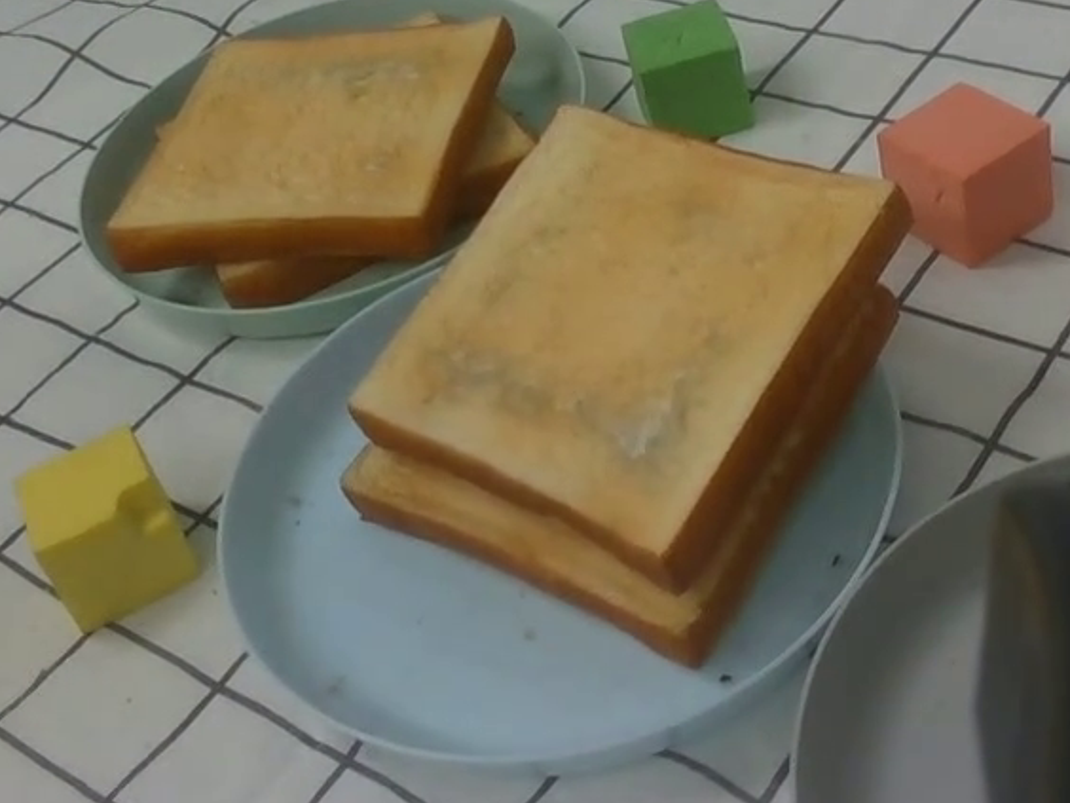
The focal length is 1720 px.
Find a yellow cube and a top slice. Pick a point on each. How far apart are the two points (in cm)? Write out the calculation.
Yellow cube: at (107, 538), depth ≈ 46.6 cm
Top slice: at (604, 357), depth ≈ 44.3 cm
Difference in the image plane ≈ 14.3 cm
Depth difference = 46.6 − 44.3 = 2.3 cm
Distance = √(difference in the image plane² + depth difference²) = √(14.3² + 2.3²) = 14.5 cm
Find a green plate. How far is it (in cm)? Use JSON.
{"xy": [545, 73], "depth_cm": 62.7}
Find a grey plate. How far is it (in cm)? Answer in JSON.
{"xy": [883, 737], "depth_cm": 39.2}
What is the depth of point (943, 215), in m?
0.508
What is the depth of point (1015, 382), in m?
0.472
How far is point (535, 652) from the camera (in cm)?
43.7
